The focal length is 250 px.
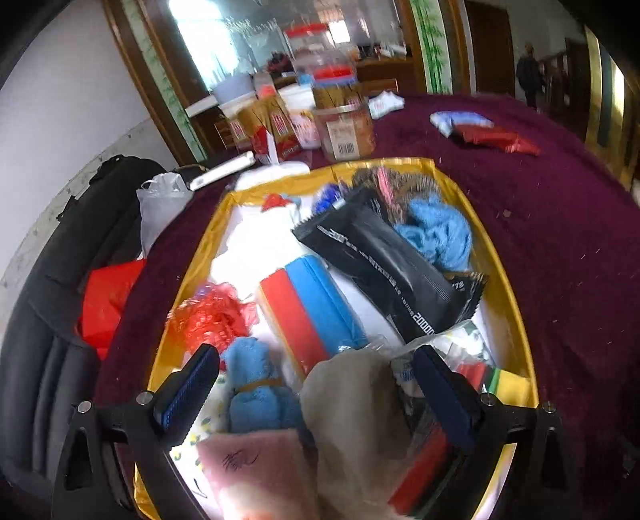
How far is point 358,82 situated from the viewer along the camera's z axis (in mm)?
238

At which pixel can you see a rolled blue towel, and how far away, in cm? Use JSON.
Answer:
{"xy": [255, 387], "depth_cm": 13.0}

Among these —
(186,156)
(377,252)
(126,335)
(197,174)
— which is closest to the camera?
(377,252)

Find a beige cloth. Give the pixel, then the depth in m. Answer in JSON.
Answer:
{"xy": [351, 404], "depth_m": 0.106}

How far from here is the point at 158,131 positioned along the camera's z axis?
3.971 feet

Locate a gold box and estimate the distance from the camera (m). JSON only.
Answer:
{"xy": [505, 280], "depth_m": 0.113}

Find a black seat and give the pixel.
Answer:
(59, 320)

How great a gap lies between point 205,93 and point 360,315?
160.2cm

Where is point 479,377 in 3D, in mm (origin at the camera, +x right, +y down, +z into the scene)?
(74, 47, 87)

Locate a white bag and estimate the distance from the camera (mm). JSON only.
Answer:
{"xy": [160, 200], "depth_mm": 702}

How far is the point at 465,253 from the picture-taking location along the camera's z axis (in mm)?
142

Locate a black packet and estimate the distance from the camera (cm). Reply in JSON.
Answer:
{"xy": [384, 272], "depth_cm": 14.2}

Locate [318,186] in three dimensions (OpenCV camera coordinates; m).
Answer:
(0.002, -0.090, 0.238)

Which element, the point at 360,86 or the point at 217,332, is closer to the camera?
the point at 217,332

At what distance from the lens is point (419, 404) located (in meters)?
0.099

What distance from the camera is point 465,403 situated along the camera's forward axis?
6.2cm

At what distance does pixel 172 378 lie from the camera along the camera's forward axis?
74 millimetres

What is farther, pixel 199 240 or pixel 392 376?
pixel 199 240

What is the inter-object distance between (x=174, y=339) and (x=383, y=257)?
16.1 centimetres

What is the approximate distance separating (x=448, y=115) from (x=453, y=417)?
1.581 ft

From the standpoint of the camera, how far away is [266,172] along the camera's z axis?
0.349m

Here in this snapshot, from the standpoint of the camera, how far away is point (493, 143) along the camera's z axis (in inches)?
10.39

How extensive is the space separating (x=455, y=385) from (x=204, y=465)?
125mm
